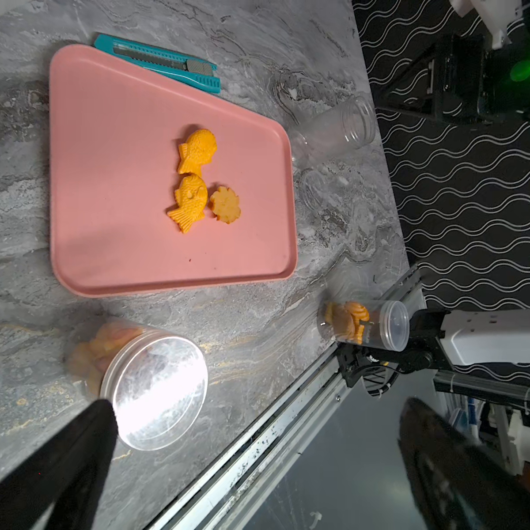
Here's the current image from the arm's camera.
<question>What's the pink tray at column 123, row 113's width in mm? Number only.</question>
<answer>218</answer>
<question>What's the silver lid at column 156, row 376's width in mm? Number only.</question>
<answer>63</answer>
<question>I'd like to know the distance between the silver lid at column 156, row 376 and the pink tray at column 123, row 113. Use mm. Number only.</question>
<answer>249</answer>
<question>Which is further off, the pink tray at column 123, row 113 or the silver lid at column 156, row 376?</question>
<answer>pink tray</answer>
